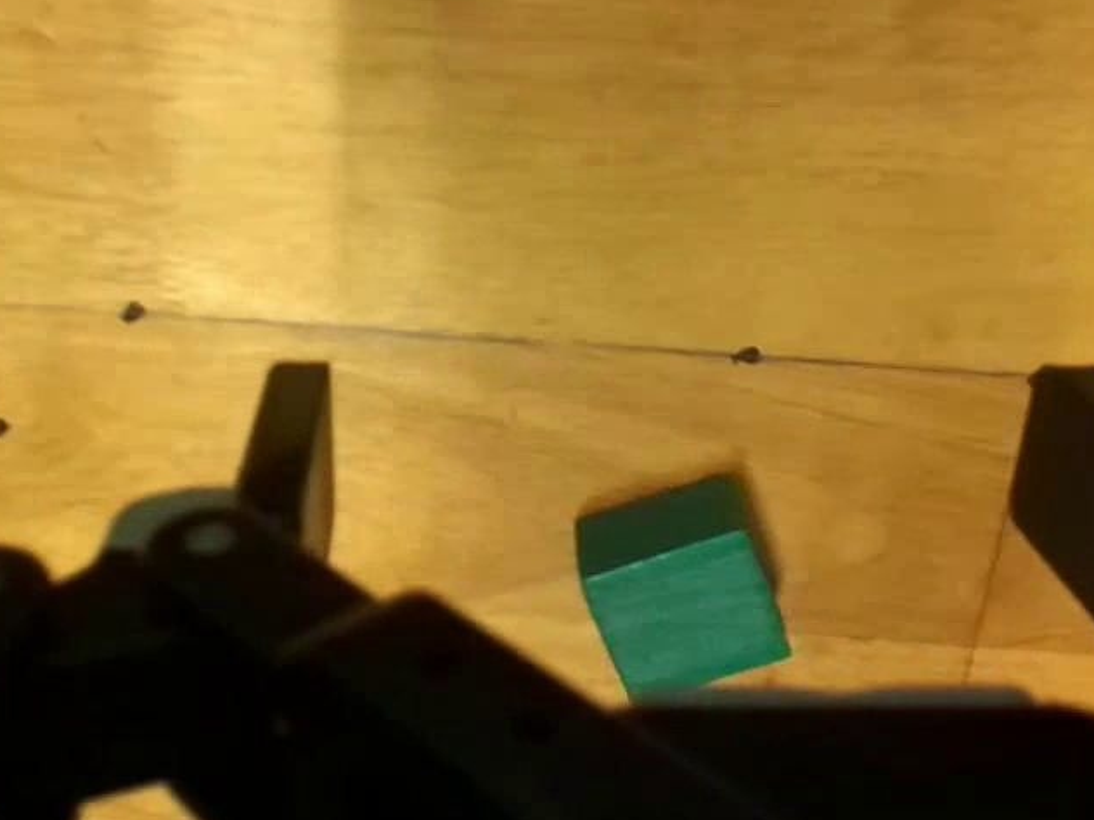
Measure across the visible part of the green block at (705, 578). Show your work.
True size ≈ 4.7 cm
Endpoints: (590, 612), (772, 560)
Size in pixels = √((772 − 590)² + (612 − 560)²) = 189 px
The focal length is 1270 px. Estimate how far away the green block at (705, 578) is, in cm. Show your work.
Distance = focal length × true size ÷ size in pixels = 1270 × 4.7 ÷ 189 = 31.6 cm
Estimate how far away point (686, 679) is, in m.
0.327
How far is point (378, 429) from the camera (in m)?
0.334
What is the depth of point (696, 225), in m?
0.312
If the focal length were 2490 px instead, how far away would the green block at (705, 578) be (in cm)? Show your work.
Distance = focal length × true size ÷ size in pixels = 2490 × 4.7 ÷ 189 = 61.9 cm
